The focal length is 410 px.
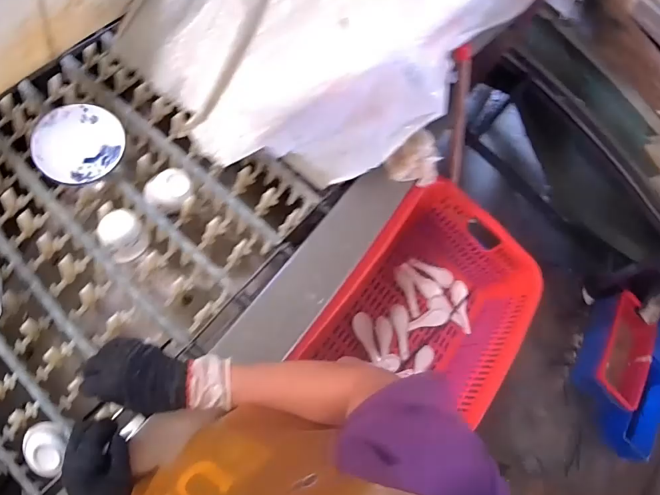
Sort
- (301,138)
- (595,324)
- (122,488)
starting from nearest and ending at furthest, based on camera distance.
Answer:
(122,488)
(301,138)
(595,324)

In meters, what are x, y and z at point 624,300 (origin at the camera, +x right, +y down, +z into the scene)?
(1.585, 0.304, 1.762)

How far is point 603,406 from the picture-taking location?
1629 millimetres

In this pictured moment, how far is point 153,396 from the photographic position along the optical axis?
15.81 inches

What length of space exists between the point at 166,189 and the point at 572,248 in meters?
2.147

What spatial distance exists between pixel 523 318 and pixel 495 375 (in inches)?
5.34

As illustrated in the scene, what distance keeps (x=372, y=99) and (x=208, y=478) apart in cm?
49.9

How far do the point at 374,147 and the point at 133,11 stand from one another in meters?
0.546

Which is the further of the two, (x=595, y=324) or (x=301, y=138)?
(x=595, y=324)

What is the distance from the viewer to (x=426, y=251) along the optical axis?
93.7 centimetres

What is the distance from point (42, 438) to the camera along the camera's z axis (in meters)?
0.376

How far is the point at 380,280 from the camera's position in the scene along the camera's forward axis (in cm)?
91.5

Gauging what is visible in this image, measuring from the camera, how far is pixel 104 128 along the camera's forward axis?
0.573 meters

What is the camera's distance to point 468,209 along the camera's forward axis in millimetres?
864

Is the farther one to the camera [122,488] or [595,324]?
[595,324]

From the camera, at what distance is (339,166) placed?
64.8 cm

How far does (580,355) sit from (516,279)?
1329 mm

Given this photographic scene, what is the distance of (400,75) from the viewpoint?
1.658ft

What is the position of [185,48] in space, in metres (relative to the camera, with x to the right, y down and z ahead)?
(-0.254, -0.363, 0.650)

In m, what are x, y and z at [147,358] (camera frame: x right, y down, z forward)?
(-0.198, 0.127, 0.411)

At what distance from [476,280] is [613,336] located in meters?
1.392

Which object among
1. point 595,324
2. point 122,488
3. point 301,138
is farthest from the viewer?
point 595,324
